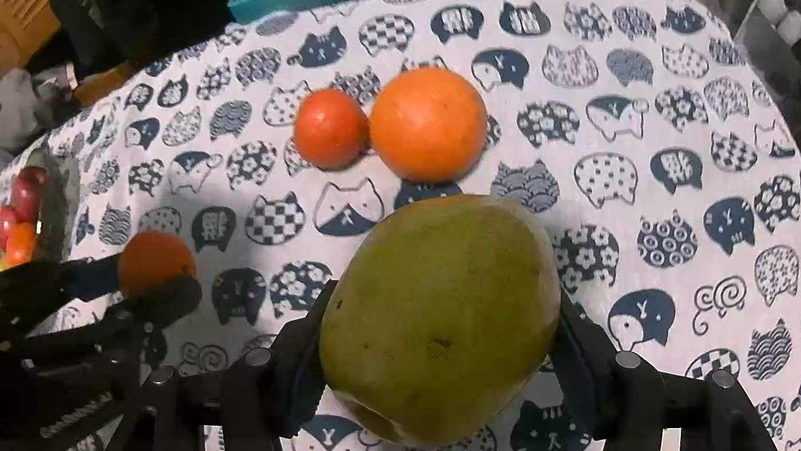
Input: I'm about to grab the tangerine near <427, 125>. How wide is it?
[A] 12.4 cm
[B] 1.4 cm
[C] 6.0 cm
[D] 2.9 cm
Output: C
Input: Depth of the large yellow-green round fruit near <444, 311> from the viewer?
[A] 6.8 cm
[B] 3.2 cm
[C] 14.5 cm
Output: A
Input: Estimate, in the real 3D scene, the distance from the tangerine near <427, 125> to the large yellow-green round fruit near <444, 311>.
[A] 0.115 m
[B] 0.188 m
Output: A
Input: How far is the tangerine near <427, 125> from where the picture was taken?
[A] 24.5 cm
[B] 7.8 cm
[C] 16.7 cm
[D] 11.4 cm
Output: C
